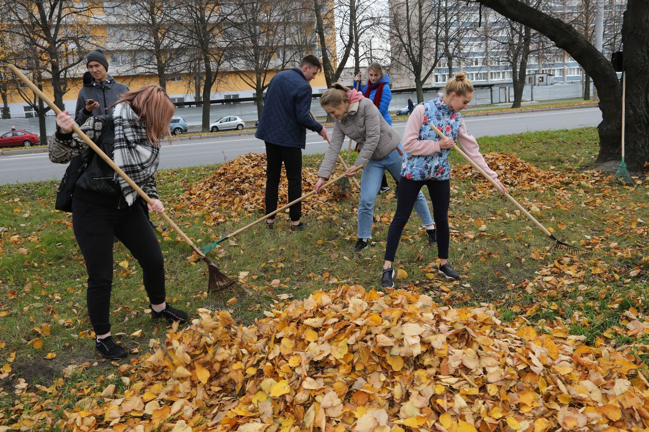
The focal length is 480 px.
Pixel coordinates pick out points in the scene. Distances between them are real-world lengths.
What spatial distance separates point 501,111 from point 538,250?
23154 mm

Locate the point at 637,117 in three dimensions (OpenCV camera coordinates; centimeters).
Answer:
(467, -146, 719)

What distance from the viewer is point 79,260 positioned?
4914 mm

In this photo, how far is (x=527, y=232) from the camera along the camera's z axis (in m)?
5.20

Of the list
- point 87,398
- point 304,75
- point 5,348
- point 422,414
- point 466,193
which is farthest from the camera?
point 466,193

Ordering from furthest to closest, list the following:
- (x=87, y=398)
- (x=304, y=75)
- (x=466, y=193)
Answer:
(x=466, y=193)
(x=304, y=75)
(x=87, y=398)

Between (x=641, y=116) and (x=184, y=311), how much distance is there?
23.2 ft

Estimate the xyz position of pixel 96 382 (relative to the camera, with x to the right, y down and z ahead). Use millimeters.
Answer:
(-1411, 1027, 2979)

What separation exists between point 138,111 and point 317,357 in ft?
6.06

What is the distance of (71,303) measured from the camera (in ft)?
13.2

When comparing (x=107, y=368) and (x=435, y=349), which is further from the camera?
(x=107, y=368)

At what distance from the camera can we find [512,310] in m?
3.62

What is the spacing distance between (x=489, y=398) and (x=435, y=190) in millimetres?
1989

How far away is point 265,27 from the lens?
88.4 feet

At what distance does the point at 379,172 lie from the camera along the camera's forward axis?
475 centimetres

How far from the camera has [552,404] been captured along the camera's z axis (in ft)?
7.47

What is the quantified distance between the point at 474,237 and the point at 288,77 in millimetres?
2610

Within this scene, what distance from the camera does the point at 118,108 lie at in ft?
9.72

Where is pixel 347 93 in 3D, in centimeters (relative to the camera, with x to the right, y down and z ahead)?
(22, -114, 449)

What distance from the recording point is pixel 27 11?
1819 centimetres

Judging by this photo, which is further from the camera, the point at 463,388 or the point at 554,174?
the point at 554,174

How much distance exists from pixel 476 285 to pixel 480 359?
170cm
